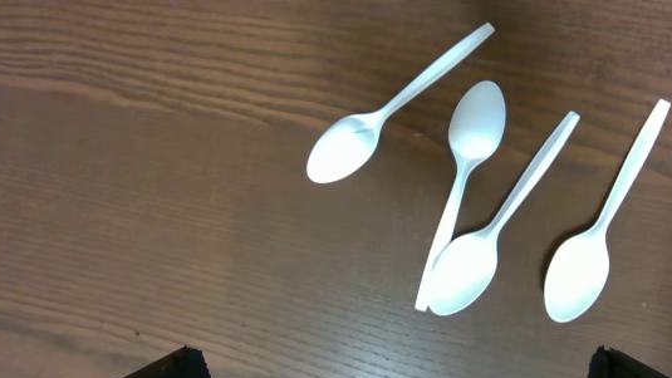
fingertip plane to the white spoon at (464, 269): 16.6 centimetres
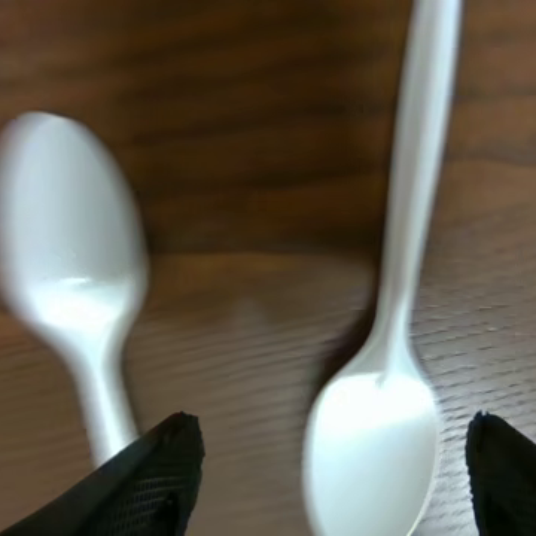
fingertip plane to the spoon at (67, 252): 4.7 centimetres
